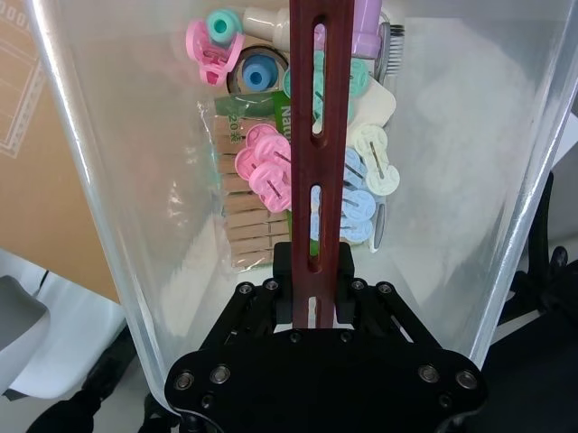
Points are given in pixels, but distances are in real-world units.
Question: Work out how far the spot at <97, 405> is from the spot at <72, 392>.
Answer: 11.2cm

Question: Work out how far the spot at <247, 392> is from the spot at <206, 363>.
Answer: 1.8cm

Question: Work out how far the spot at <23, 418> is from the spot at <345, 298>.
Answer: 158.9cm

